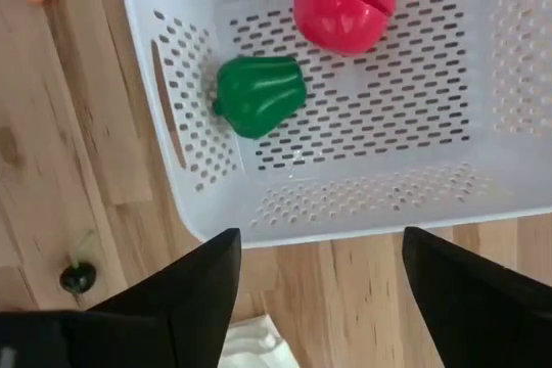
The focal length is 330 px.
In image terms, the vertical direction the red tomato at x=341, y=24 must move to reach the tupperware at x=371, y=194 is down.
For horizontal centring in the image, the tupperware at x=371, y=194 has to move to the left.
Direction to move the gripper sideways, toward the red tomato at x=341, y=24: right.
